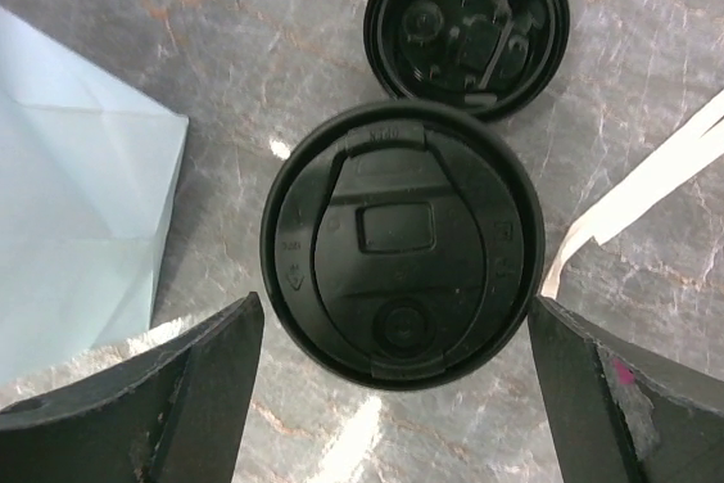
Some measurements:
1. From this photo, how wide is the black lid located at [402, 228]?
8.4 centimeters
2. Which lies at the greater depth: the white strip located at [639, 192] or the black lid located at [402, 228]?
the white strip
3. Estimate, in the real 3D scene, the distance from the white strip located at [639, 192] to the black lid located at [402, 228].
15.0 centimeters
